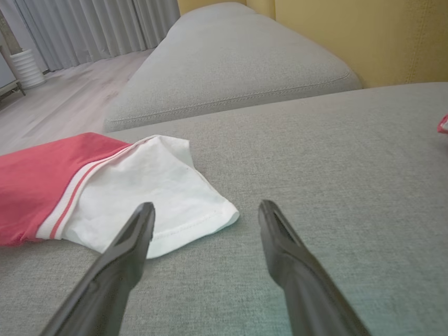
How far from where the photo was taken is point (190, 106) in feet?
1.70

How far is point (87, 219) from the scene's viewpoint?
0.578 ft

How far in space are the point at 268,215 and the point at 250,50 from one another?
655 millimetres

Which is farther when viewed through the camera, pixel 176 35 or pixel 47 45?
pixel 47 45

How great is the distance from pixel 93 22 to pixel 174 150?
3743 mm

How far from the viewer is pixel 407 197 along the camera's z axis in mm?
178

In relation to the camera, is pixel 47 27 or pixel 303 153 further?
pixel 47 27

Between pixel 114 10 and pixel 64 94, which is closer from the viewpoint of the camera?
pixel 64 94

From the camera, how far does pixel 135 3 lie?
306.8cm

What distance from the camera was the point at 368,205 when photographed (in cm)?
17.7

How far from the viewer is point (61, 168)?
204mm

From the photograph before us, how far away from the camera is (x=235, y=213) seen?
0.560ft

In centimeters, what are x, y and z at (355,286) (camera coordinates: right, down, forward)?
(6.8, 6.2, 13.4)

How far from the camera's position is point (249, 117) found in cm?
32.7

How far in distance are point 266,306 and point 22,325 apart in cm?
14.3

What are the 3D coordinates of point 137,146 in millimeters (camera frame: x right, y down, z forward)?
(-73, -19, 217)

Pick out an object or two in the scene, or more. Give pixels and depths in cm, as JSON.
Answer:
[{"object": "yellow backrest", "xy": [390, 26], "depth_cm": 46.9}, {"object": "white sleeve", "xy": [149, 189], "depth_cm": 19.9}]

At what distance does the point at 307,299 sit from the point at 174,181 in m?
0.15
